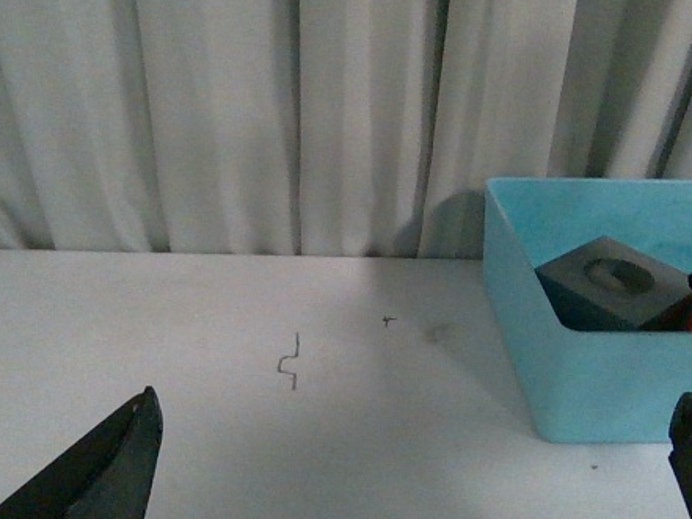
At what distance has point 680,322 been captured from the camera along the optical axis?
0.448 meters

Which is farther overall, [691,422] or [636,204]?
[636,204]

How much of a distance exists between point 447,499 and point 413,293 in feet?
0.749

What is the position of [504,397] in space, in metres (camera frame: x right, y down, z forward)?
(0.121, 0.105, 0.476)

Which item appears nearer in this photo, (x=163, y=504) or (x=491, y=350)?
(x=163, y=504)

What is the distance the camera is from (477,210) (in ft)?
1.991

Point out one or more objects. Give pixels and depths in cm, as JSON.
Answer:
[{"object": "white table", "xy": [239, 479], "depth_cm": 40.9}]

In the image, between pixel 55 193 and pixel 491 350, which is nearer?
pixel 491 350

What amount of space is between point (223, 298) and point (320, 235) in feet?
0.385

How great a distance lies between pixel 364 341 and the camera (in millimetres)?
531

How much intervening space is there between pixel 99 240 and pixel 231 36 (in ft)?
0.841

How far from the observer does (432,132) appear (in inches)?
22.45

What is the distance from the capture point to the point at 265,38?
523 mm

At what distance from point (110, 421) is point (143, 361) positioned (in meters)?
0.442

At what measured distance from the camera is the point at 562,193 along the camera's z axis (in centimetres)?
57.7

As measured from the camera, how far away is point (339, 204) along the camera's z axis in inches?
23.96

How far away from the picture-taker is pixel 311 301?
1.898 ft

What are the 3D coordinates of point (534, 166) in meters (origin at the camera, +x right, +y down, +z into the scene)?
(0.174, -0.086, 0.580)
